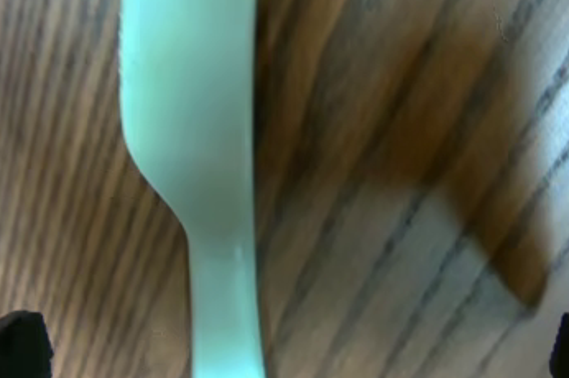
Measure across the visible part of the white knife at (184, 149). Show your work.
Real size ≈ 2.2 cm
Endpoints: (128, 150), (252, 148)
Apparent size = √((252 − 128)² + (150 − 148)²) = 124 px
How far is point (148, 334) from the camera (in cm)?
11.4
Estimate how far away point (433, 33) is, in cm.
8.4
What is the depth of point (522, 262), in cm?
10.0
